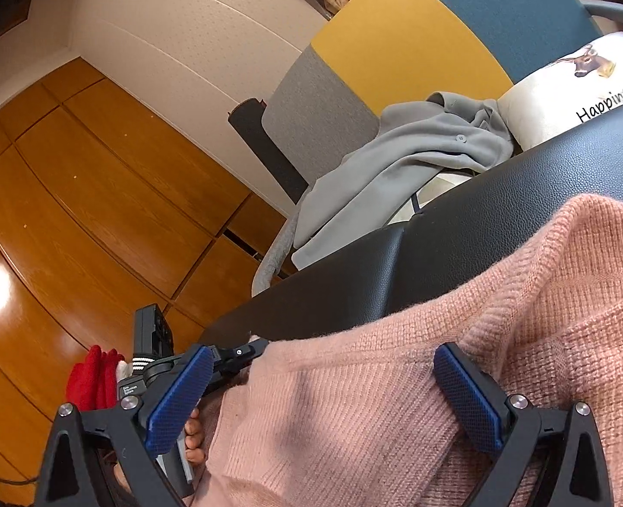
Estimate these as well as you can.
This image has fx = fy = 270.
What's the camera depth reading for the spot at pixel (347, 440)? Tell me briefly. Measured from the camera, the spot at pixel (347, 440) is 11.0 cm away.
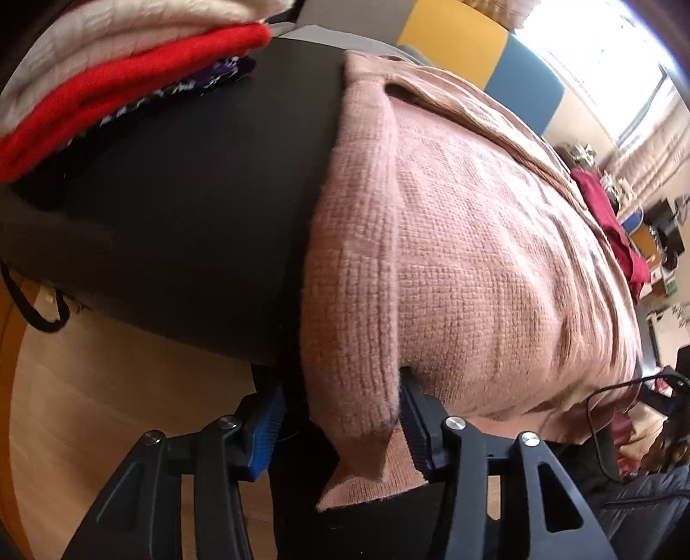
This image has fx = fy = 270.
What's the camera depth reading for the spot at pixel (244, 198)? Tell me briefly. Measured from the camera, the spot at pixel (244, 198) is 11.4 cm away.
